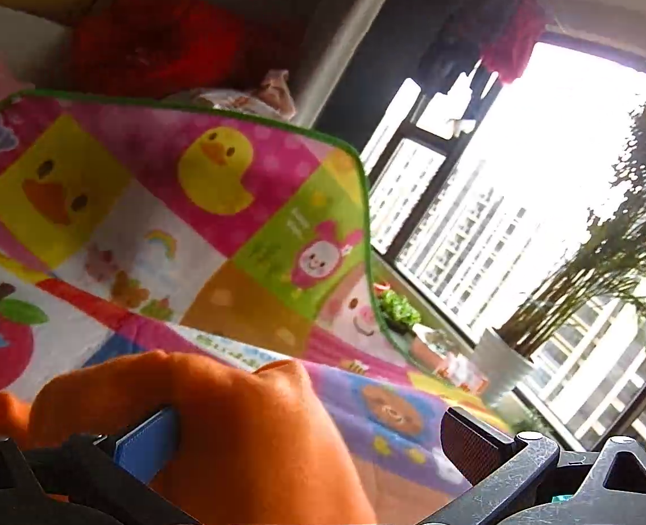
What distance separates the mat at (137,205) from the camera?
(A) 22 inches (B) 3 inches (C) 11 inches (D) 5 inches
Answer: (A)
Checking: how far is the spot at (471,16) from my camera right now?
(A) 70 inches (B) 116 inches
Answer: (A)
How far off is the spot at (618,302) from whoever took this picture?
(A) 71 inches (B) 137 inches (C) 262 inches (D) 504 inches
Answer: (A)
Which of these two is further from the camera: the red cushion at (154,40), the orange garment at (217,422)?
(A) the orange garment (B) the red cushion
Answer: (B)
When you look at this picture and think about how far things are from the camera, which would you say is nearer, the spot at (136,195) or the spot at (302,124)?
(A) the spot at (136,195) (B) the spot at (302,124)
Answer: (A)
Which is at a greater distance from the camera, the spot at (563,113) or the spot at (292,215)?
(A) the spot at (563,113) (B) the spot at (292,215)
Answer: (A)
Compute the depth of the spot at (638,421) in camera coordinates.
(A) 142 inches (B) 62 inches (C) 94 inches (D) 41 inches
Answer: (B)
